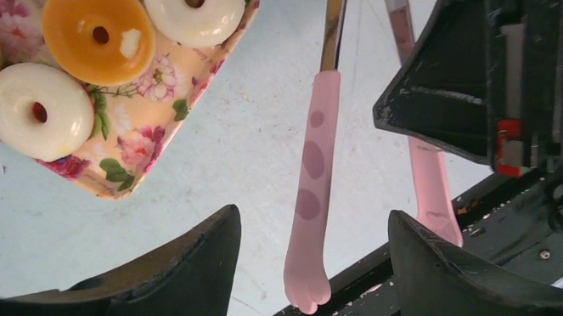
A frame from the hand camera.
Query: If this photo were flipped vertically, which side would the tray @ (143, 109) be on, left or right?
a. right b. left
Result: b
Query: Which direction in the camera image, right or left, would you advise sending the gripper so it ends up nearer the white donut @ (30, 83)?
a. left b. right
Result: a
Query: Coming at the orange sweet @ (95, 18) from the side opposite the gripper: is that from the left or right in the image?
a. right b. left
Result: b
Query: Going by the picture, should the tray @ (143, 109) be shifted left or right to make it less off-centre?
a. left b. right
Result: b
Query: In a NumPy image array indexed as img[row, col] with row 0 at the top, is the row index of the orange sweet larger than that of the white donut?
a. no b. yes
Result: a
